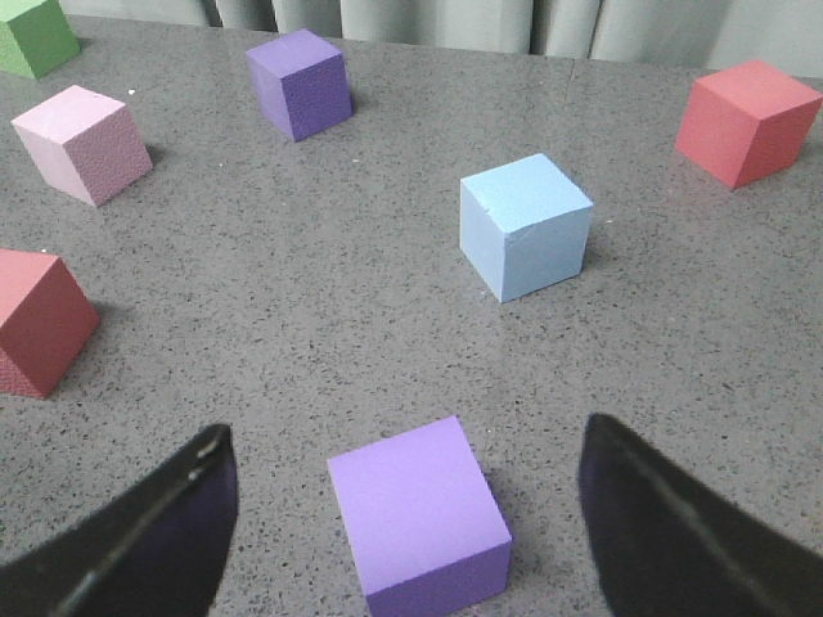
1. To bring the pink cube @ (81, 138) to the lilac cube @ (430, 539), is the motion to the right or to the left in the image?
right
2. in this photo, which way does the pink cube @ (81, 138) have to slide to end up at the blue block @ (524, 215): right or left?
right
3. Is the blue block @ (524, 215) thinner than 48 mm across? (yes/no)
no
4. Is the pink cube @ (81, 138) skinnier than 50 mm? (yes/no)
no
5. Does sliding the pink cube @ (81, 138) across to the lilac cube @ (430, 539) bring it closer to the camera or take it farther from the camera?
closer
